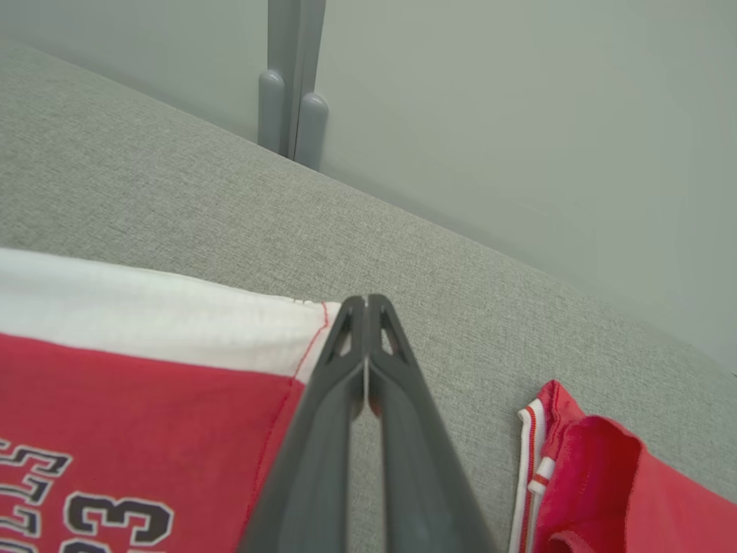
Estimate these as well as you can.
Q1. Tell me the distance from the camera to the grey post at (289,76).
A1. 51.3 cm

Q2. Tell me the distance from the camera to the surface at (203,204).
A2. 23.1 cm

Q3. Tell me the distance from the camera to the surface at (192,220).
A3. 22.1 cm

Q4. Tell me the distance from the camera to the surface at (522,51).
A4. 39.7 cm

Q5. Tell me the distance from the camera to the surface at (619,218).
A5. 51.1 cm

